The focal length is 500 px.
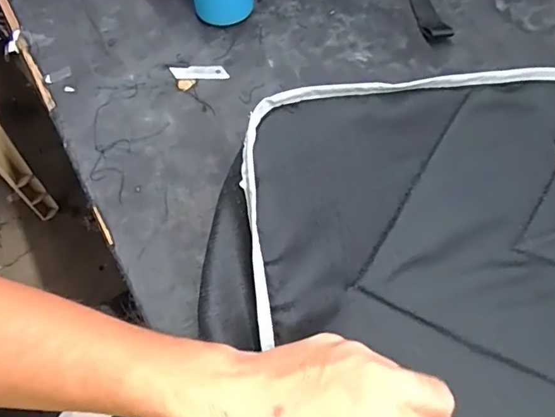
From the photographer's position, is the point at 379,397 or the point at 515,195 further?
the point at 515,195

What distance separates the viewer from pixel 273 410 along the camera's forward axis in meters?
0.275

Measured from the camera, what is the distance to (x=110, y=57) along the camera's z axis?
0.531 meters

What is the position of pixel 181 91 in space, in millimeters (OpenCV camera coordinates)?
(-102, -124, 516)

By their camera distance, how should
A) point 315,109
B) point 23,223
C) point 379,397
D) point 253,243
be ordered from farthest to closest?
point 23,223 → point 315,109 → point 253,243 → point 379,397

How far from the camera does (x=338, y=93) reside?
1.291 feet

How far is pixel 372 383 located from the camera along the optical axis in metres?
0.283

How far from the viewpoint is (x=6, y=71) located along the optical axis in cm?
101.8

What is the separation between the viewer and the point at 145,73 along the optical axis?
525mm

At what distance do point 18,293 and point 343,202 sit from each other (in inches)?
9.69

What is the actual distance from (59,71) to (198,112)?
0.159 meters

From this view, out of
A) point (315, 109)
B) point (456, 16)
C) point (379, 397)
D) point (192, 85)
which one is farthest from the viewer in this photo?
point (456, 16)

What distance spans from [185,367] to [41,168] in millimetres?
1290

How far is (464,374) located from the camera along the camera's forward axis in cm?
36.0

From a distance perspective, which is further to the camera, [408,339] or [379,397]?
[408,339]

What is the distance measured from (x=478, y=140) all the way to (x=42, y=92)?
427 millimetres

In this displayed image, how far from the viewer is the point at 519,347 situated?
37.1cm

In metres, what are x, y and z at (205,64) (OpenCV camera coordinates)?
(-0.080, -0.158, 0.538)

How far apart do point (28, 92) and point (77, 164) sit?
3.677 feet

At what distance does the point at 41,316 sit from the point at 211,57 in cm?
33.6

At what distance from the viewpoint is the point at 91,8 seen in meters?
0.559

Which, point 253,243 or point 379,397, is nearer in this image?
point 379,397

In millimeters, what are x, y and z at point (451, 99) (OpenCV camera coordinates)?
(147, -93, 433)
